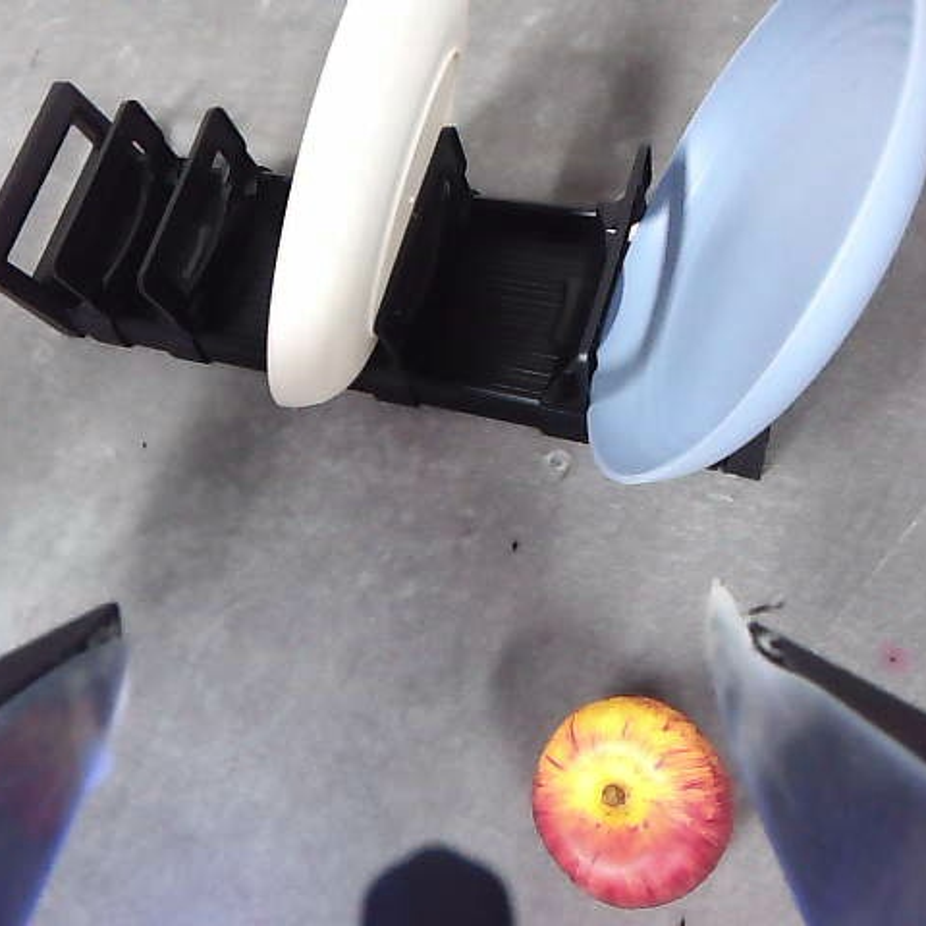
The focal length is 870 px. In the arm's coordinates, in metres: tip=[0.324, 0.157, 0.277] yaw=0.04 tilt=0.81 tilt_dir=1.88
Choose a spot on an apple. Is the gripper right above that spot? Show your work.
Apple: pixel (633, 809)
Spot straight below the gripper: (567, 748)
Error right in the image ≈ 0.021 m
Error up in the image ≈ -0.020 m
Image right, in the arm's axes = (cos(yaw), sin(yaw)) = (cos(0.04), sin(0.04)) = (0.999, 0.040)
Image up, in the arm's axes = (-sin(yaw), cos(yaw)) = (-0.040, 0.999)
Move = error right · image right + error up · image up = 0.021 · (0.999, 0.040) + (-0.020) · (-0.040, 0.999) = (0.022, -0.019) m
Goal = tip + move = (0.324, 0.157) + (0.022, -0.019) = (0.346, 0.138) m
Distance to move = √(0.022² + (-0.019)²) = 0.029 m
Lined up (within 0.02 m)? 0.029 ≥ 0.02, so no
